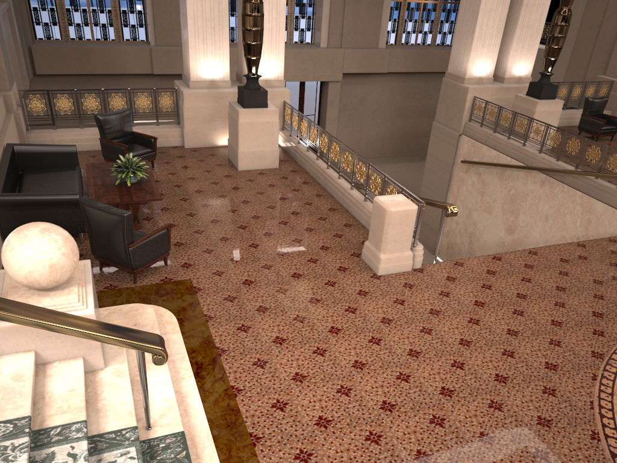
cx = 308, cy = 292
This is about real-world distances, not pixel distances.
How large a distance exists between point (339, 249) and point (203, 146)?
440 cm

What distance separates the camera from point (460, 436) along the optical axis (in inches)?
161

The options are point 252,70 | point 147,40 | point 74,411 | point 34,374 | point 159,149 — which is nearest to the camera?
point 74,411

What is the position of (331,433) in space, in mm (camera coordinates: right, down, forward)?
(176, 1067, 4029)

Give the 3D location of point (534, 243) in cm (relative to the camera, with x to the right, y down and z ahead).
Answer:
(426, -93, 1000)

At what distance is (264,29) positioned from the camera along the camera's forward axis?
929 cm

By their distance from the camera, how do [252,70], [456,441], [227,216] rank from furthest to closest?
[252,70] > [227,216] > [456,441]

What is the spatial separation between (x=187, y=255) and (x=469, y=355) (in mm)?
3342

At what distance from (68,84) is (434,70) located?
11.5 metres

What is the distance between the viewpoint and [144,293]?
5487 millimetres

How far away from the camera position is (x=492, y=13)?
10679mm

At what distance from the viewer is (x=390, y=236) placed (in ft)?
19.3

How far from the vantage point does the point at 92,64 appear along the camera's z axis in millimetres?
14258

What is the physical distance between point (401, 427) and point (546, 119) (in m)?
8.78

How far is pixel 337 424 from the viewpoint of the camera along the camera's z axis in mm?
4112

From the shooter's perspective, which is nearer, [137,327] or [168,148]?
[137,327]

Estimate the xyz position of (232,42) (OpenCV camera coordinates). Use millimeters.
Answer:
(-2289, -7562, 16068)

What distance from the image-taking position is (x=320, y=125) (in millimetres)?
17938

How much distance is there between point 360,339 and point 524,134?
7.02 meters

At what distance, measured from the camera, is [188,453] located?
3597mm

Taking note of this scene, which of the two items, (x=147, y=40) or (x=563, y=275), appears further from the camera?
(x=147, y=40)

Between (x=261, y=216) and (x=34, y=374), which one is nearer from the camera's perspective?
(x=34, y=374)

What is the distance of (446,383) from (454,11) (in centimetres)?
1743
